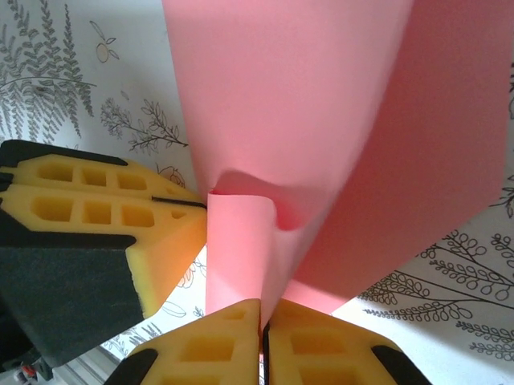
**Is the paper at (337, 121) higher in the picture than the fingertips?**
Yes.

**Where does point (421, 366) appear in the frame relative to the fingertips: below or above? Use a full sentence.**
In the frame, point (421, 366) is below the fingertips.

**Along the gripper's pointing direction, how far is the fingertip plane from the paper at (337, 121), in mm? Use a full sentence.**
The approach depth from the fingertips to the paper at (337, 121) is about 18 millimetres.

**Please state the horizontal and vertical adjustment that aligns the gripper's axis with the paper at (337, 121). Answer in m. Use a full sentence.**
The in-plane displacement from the gripper axis to the paper at (337, 121) amounts to 0.021 metres to the right and 0.053 metres up.

